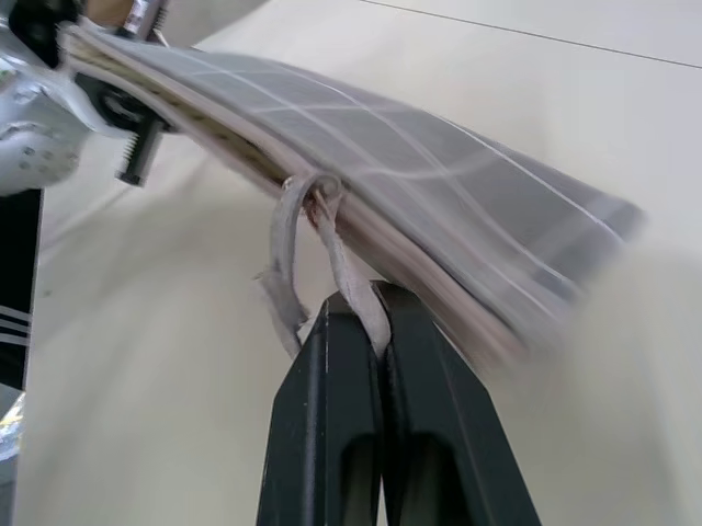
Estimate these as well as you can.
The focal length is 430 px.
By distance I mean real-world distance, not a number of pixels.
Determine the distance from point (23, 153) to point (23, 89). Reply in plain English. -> Between point (23, 153) and point (23, 89), the distance is 1.8in.
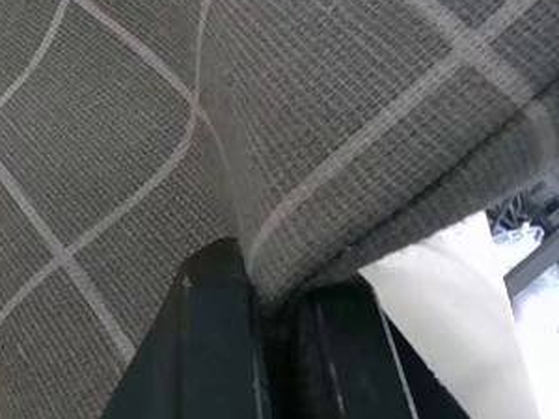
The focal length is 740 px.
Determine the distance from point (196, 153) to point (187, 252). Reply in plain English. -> Between point (196, 153) and point (187, 252), the distance is 0.6in.
